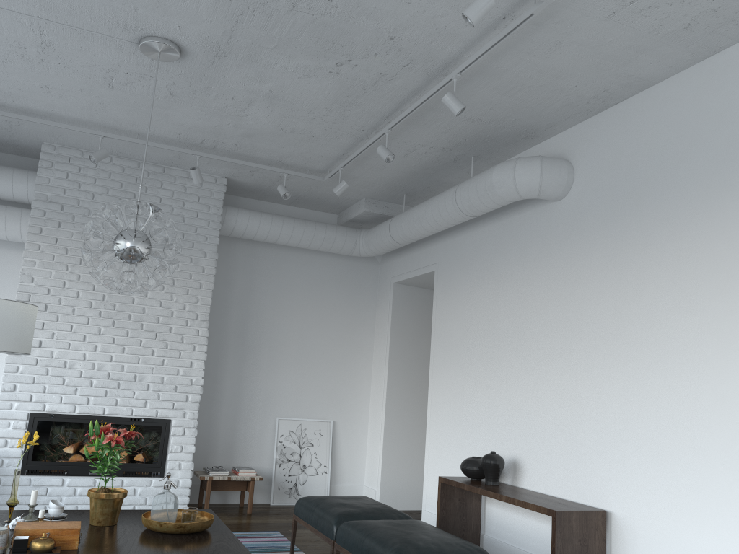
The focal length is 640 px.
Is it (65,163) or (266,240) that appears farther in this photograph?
(266,240)

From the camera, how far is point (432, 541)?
335 cm

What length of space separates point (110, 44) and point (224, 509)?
4.33 metres

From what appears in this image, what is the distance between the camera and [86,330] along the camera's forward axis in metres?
5.68

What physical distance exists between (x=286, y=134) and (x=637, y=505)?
3650 mm

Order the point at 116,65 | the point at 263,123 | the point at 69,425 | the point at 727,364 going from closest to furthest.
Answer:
1. the point at 727,364
2. the point at 116,65
3. the point at 263,123
4. the point at 69,425

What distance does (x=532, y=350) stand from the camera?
4.74 m

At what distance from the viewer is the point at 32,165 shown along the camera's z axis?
6229mm

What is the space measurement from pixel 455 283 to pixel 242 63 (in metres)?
2.82

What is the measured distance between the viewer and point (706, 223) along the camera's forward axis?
3516mm

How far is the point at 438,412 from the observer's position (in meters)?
5.88

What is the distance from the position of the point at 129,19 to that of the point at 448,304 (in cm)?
358

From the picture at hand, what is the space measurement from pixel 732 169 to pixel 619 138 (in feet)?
3.02

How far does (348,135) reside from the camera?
514cm

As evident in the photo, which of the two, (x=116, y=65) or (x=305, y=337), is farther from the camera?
(x=305, y=337)

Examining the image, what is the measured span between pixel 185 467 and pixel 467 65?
169 inches

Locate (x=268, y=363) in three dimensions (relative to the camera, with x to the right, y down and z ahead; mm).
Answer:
(-1085, 937, 6896)

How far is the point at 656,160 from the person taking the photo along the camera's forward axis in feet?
12.8

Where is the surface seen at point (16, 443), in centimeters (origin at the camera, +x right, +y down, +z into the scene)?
(-295, 139, 535)

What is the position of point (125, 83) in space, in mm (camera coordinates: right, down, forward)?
(-1716, -1361, 4495)

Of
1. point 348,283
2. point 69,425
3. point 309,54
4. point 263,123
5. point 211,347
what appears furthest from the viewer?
point 348,283

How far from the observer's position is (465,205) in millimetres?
5149

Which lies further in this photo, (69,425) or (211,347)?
(211,347)
